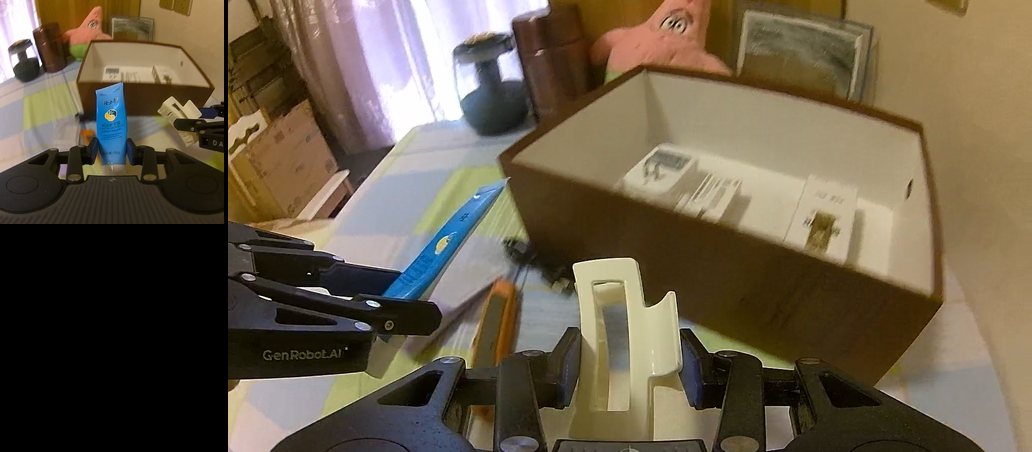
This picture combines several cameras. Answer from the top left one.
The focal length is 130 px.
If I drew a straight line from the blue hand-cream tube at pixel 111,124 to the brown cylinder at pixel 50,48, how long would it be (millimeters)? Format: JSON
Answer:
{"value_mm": 413}
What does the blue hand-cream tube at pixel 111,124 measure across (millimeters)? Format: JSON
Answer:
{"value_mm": 39}
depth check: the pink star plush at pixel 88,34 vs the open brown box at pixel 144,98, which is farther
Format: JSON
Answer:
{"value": "pink star plush"}
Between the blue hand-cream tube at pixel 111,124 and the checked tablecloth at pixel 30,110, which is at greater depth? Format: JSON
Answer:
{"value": "checked tablecloth"}
